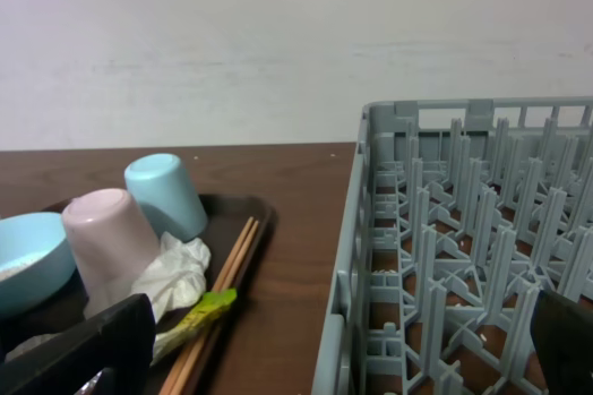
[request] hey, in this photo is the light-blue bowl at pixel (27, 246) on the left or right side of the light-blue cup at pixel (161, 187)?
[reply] Left
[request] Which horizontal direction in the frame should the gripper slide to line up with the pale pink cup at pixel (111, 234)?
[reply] Left
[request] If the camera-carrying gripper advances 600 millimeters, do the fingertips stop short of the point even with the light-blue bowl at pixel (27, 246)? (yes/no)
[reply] No
